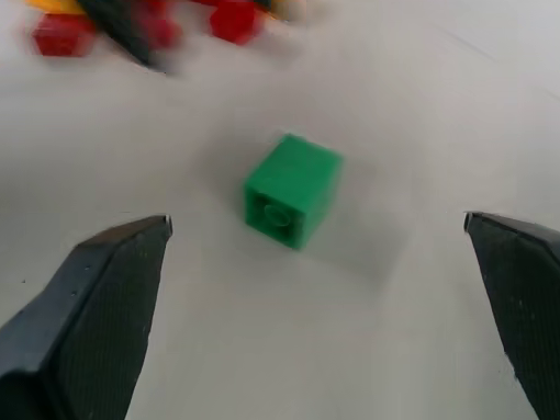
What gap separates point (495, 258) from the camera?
8.7 centimetres

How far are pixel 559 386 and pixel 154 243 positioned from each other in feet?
0.257

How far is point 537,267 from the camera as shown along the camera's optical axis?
7.1 centimetres

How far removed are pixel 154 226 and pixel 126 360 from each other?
0.091 feet

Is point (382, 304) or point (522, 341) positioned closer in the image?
point (522, 341)

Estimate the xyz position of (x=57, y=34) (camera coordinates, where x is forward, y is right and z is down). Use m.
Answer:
(0.263, -0.136, -0.107)

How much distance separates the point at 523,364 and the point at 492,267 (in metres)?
0.020

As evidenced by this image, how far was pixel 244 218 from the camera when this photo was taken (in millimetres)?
212

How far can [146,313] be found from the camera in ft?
0.290

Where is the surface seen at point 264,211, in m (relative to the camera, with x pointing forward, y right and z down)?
(0.195, -0.007, 0.000)

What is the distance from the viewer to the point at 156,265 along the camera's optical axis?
0.312 feet

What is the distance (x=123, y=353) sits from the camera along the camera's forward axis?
7.6 cm

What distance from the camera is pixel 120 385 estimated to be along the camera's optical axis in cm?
7.4

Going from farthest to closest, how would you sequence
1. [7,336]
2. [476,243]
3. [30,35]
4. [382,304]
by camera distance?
[30,35]
[382,304]
[476,243]
[7,336]

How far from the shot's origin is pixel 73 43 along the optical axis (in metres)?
0.269

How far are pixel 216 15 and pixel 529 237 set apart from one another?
0.273 meters

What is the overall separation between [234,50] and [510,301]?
0.891ft

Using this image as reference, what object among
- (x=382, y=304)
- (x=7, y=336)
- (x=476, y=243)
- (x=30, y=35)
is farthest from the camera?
(x=30, y=35)

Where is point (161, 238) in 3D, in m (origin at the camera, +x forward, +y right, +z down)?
(0.098, -0.026, 0.006)

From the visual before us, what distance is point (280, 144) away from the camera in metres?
0.202

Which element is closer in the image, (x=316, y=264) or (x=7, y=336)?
(x=7, y=336)

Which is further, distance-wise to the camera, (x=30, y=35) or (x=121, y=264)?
(x=30, y=35)

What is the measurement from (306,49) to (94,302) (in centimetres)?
28.0
